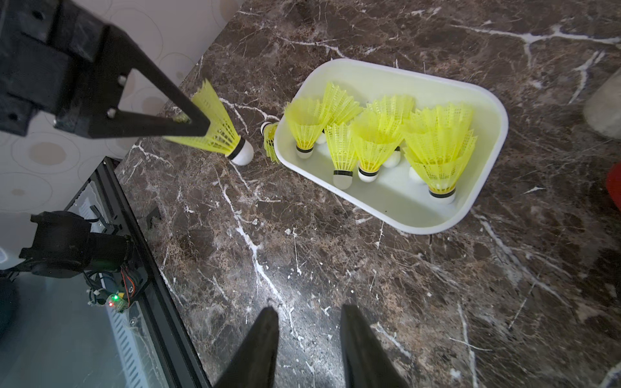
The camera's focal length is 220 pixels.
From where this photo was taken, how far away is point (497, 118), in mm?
210mm.
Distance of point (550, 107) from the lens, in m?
0.252m.
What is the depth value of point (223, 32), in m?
0.563m.
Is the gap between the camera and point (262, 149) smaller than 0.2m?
No.
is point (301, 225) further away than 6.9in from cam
Yes.
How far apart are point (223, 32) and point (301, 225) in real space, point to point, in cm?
53.7cm.
